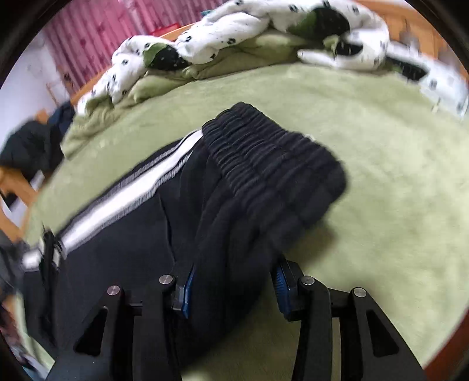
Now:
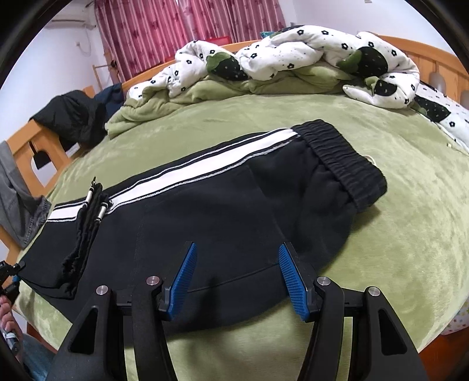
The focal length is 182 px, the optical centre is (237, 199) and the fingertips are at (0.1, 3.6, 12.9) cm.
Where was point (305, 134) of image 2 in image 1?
[208, 133]
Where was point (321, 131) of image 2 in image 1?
[230, 119]
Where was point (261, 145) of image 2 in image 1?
[170, 163]
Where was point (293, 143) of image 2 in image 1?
[195, 154]
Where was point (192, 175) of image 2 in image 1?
[113, 214]
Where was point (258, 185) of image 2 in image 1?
[166, 218]
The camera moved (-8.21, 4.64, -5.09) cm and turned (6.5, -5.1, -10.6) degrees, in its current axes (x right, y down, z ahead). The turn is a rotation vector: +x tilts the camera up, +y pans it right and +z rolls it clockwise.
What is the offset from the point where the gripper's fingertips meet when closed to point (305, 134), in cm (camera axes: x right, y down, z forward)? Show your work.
Same point in image 1: (208, 133)
Lens distortion: too large to triangulate
Depth by eye: about 20.4 cm
Right of the camera: about 8.4 cm
Down from the camera: about -8.2 cm
From the fingertips = (right, down, depth) - fingertips = (8.4, -8.2, 20.4) - (0.1, 3.6, 12.9) = (8.3, -11.8, 7.5) cm
Between the fingers? no
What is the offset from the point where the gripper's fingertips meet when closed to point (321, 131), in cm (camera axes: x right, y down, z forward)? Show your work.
Same point in image 1: (230, 119)
Lens distortion: too large to triangulate
Depth by eye: about 19.9 cm
Right of the camera: about 10.6 cm
Down from the camera: about -8.6 cm
From the fingertips = (right, down, depth) - fingertips = (10.6, -8.6, 19.9) - (0.1, 3.6, 12.9) = (10.5, -12.2, 7.0) cm
Between the fingers? no
